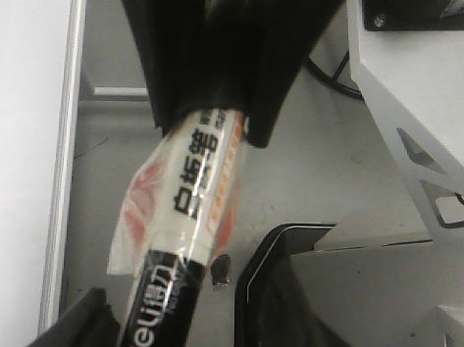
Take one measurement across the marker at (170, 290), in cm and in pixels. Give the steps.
Physical span ≈ 1.5 cm
Opposite edges: (134, 282), (197, 297)
Span in the image = √((197 − 134)² + (297 − 282)²) = 65 px
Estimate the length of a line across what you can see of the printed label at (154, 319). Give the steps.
Physical span ≈ 1.3 cm
Opposite edges: (130, 313), (189, 329)
Span in the image = √((189 − 130)² + (329 − 313)²) = 61 px
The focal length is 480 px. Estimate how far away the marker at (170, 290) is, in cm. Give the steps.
Distance from the camera = focal length × physical span ÷ span in the image = 480 × 1.5 ÷ 65 = 11.1 cm
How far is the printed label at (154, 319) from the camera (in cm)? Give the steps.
Distance from the camera = focal length × physical span ÷ span in the image = 480 × 1.3 ÷ 61 = 10.2 cm
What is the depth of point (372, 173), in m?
1.139
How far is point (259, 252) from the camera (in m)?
1.035
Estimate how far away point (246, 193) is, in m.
1.130
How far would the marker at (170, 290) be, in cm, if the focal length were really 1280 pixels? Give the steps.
Distance from the camera = focal length × physical span ÷ span in the image = 1280 × 1.5 ÷ 65 = 29.5 cm
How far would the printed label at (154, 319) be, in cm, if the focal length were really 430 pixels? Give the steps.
Distance from the camera = focal length × physical span ÷ span in the image = 430 × 1.3 ÷ 61 = 9.2 cm
